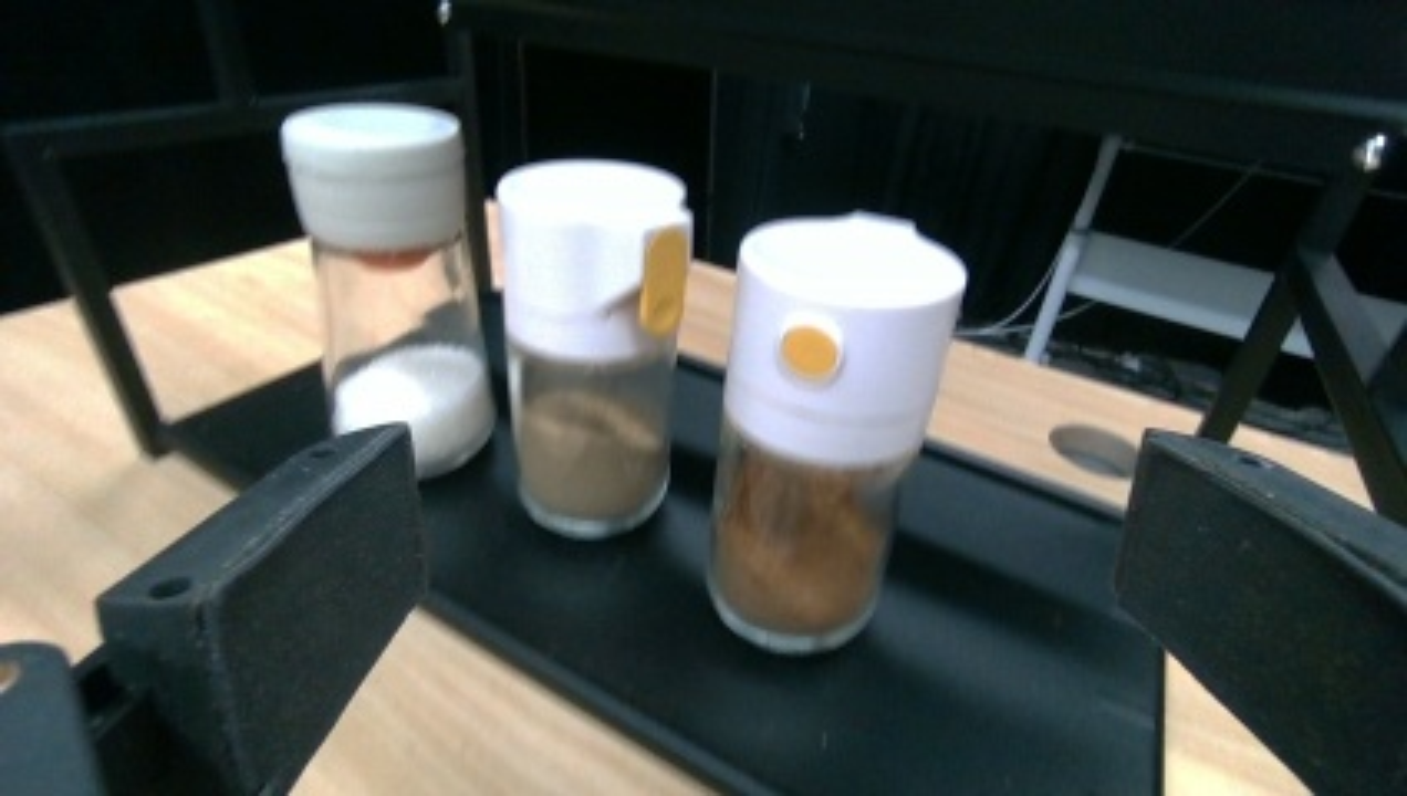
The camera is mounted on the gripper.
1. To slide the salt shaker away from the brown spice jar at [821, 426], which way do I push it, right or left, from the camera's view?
left
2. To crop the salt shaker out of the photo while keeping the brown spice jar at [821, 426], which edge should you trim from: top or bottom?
top
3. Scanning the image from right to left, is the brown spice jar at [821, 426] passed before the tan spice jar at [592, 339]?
yes
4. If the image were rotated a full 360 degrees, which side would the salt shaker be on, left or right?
left
